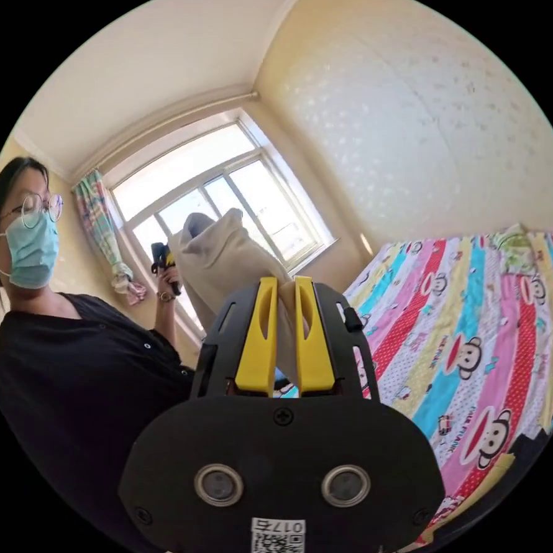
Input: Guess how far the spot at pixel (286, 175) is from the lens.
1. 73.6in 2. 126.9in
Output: 1.
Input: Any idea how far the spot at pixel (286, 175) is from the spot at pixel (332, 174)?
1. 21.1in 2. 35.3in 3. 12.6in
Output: 1.
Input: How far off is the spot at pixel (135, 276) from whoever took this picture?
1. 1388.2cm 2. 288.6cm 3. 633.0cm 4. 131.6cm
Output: 4.
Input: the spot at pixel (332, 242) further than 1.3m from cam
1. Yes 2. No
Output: 1.
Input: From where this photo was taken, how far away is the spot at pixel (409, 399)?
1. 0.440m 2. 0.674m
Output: 1.
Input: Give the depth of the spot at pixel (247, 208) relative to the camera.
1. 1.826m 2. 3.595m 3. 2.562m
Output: 1.
